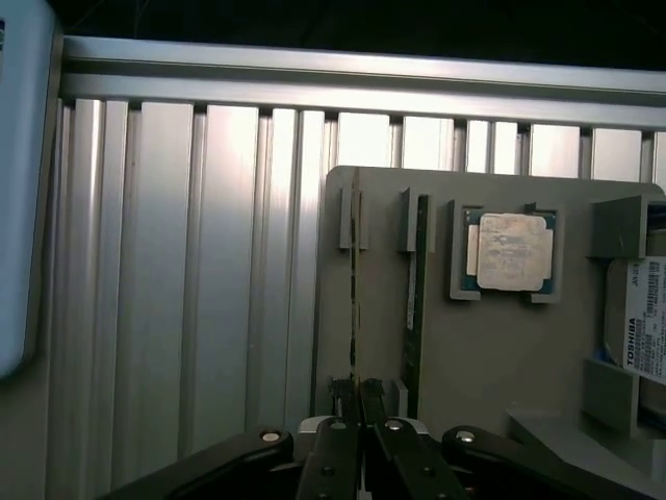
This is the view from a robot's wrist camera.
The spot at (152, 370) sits 25 centimeters from the camera.
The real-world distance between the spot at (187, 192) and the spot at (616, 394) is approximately 27 centimeters.
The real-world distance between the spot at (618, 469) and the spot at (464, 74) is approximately 22 centimeters.
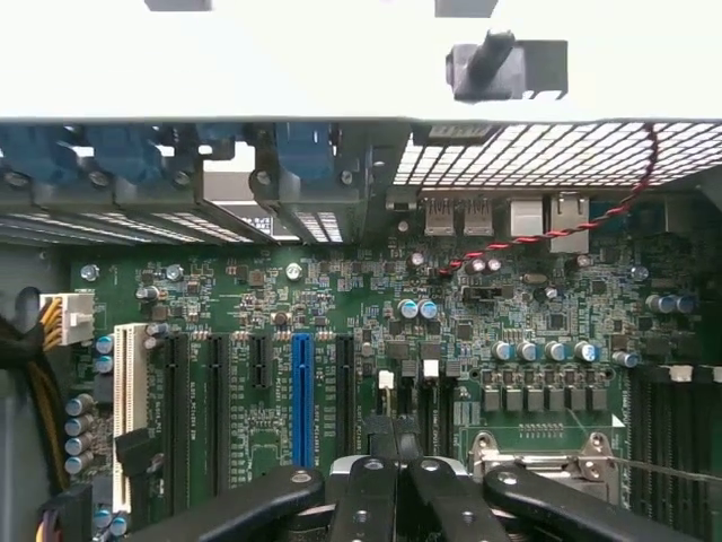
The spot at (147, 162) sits 10 centimeters from the camera.
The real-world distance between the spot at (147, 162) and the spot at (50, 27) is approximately 3 centimeters.
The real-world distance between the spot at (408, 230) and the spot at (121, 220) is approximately 13 centimeters.
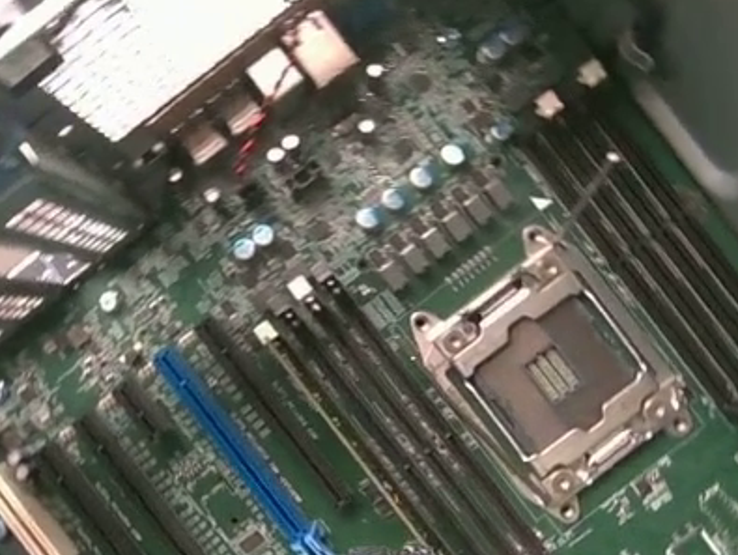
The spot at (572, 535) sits 29 centimeters from the camera.
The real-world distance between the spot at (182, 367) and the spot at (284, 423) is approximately 5 centimeters.
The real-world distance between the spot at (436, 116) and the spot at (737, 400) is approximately 16 centimeters.
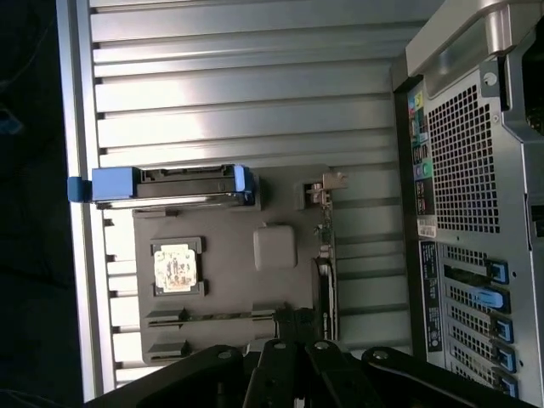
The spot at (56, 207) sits 118 centimeters from the camera.
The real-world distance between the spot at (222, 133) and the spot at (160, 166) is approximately 8 centimeters.
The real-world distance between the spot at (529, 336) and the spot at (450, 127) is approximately 17 centimeters.
